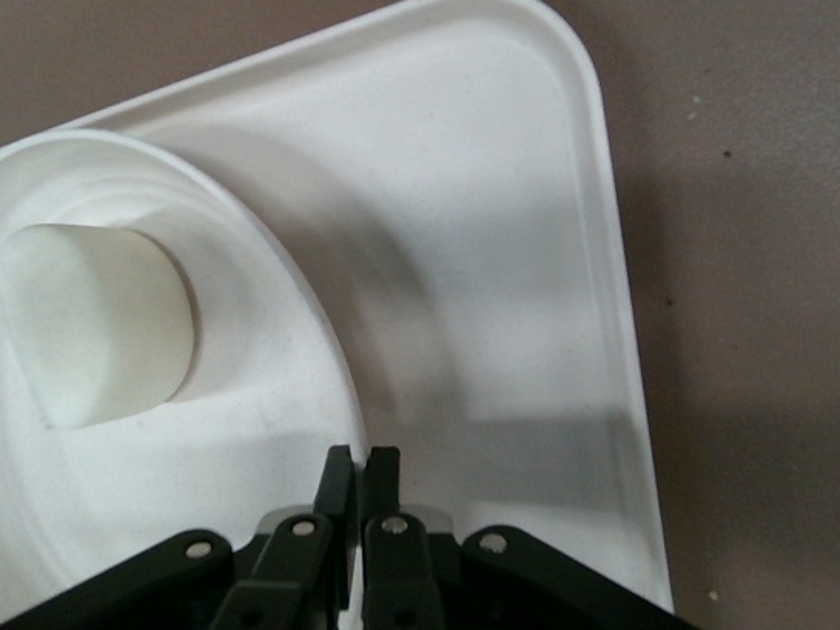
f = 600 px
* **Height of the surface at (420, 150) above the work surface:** 0 cm
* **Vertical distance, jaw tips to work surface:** 2 cm
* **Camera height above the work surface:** 15 cm
